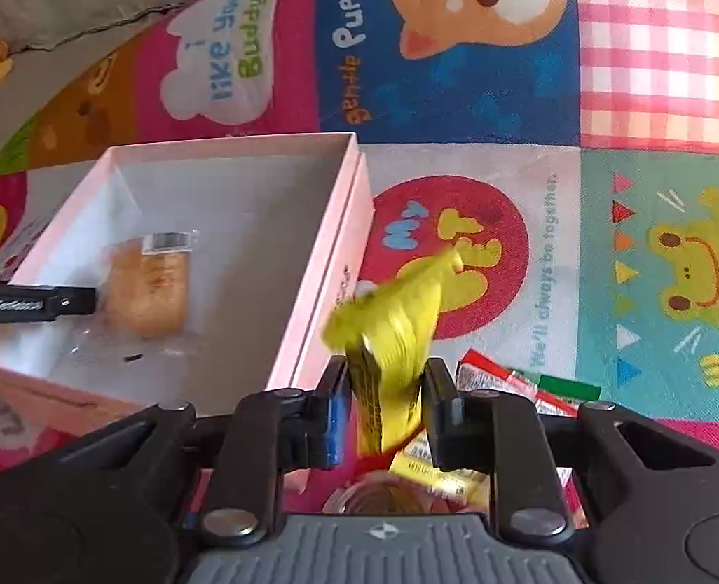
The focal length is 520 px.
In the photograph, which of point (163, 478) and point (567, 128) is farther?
point (567, 128)

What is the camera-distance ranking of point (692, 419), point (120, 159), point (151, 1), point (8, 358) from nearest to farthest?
point (692, 419)
point (8, 358)
point (120, 159)
point (151, 1)

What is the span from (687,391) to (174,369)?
0.280 metres

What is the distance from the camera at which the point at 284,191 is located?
0.334 metres

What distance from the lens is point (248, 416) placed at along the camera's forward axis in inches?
3.40

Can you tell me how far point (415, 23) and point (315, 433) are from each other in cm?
33.3

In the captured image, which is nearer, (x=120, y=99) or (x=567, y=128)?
(x=567, y=128)

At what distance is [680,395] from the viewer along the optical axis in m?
0.232

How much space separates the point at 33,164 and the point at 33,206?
54 mm

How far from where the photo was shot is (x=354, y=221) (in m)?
0.298

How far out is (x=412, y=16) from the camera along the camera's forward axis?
0.342 m

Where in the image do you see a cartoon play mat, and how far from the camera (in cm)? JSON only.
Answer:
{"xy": [692, 54], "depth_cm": 27.9}

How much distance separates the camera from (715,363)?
0.774 feet

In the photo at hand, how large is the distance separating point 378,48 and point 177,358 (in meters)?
0.258

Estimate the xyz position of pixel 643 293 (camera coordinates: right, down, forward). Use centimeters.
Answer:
(16.4, 0.4, 27.3)

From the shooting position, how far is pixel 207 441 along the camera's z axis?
0.279ft

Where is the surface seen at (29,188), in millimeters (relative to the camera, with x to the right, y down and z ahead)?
(-394, -113, 526)

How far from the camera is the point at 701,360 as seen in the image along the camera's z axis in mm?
239
